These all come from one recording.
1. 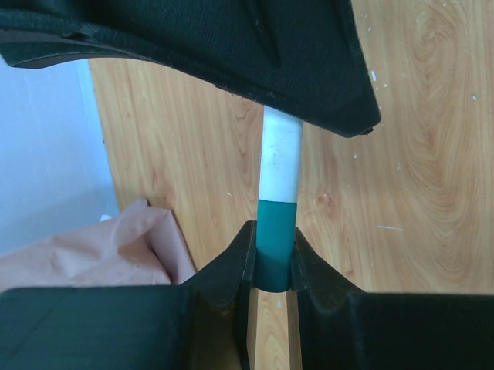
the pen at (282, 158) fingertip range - 52 mm
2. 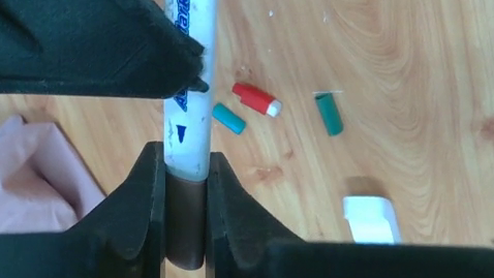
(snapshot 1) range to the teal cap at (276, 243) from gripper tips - 42 mm
